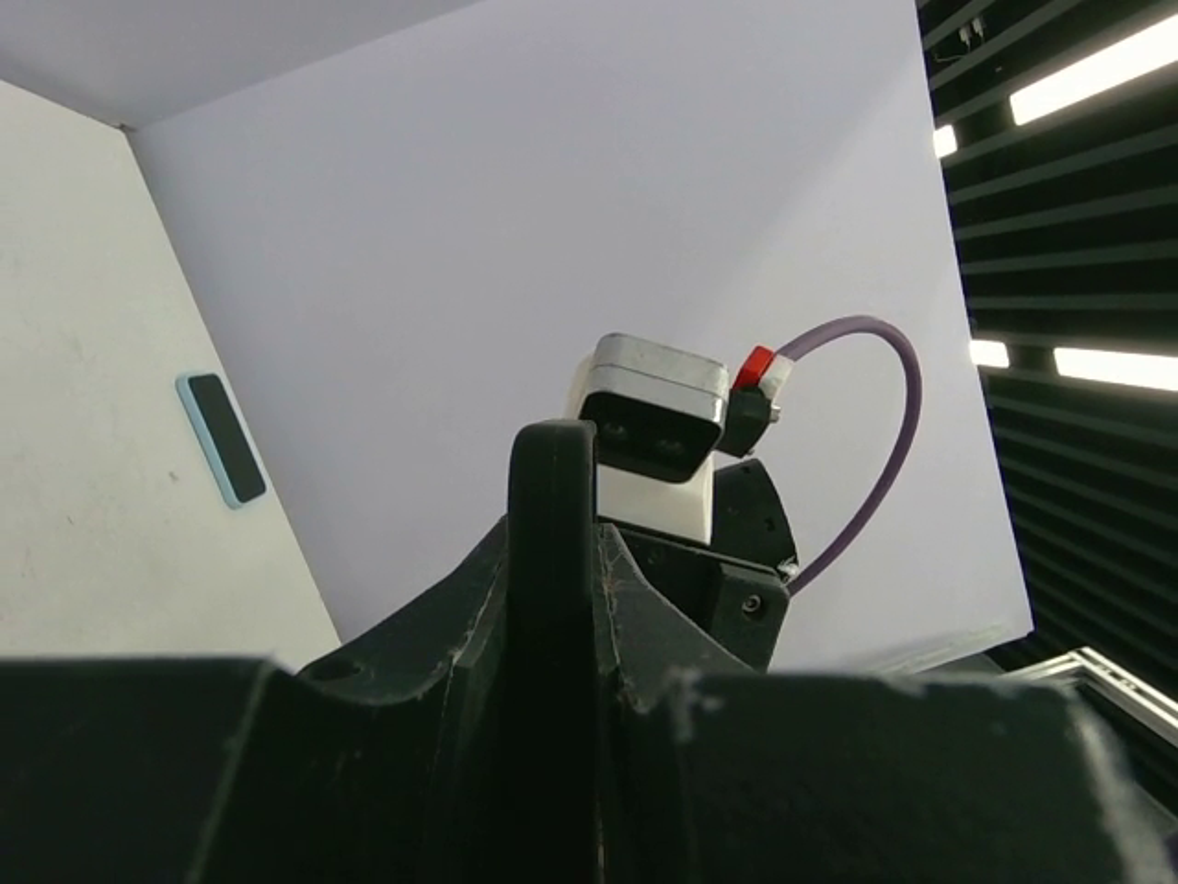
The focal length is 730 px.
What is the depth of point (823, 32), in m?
0.868
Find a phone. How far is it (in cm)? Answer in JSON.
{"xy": [234, 468], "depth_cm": 78.7}
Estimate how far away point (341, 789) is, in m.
0.047
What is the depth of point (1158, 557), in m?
2.436
